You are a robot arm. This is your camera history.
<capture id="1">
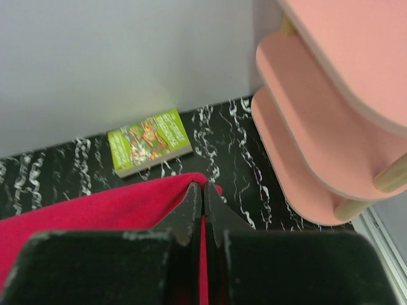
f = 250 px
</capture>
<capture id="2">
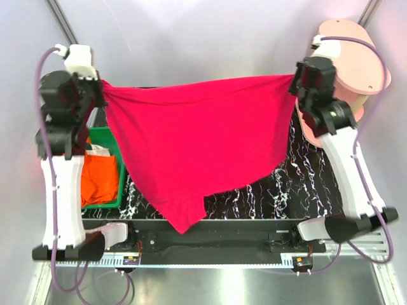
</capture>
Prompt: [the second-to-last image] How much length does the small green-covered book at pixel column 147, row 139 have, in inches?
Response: 7.8 inches.

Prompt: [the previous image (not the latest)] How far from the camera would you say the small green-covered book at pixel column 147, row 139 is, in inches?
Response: That's 25.4 inches.

